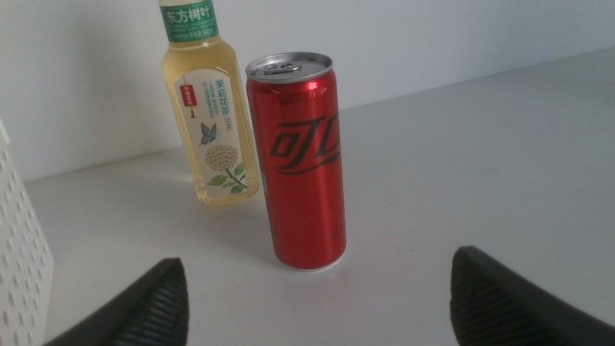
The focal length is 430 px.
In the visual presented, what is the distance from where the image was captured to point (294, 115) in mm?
249

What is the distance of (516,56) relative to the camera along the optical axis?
61.7cm

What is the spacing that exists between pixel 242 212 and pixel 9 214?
0.583 ft

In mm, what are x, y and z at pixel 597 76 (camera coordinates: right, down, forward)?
(402, -135, 607)

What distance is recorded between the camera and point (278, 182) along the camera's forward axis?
28.2 centimetres

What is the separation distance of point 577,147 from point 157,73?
44.8 cm

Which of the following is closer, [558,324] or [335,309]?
[558,324]

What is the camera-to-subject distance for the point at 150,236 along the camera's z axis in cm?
37.8

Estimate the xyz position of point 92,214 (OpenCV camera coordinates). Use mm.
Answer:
(-205, 40, 416)

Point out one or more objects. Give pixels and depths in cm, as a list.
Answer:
- red can [298,163]: 26.8 cm
- yellow drink bottle [207,125]: 36.4 cm

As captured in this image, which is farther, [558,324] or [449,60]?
[449,60]

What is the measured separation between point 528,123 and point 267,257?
1.146 ft

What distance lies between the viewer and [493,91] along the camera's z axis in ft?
1.951

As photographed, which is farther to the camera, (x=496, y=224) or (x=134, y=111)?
(x=134, y=111)

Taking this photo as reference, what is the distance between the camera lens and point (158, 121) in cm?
50.5

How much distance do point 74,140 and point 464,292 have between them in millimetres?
486

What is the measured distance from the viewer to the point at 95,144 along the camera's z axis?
0.496 meters

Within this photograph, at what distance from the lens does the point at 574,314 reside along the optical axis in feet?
0.267
